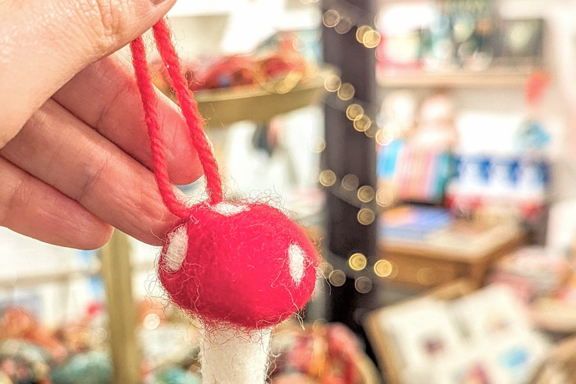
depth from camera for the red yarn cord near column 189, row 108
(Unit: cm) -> 28 cm
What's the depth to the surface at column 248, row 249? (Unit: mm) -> 279 mm
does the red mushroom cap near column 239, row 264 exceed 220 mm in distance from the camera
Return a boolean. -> True
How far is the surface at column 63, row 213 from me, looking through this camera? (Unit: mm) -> 331 mm
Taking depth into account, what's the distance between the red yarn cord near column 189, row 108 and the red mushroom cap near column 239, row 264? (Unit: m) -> 0.04 m
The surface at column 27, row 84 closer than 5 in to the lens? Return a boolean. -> False
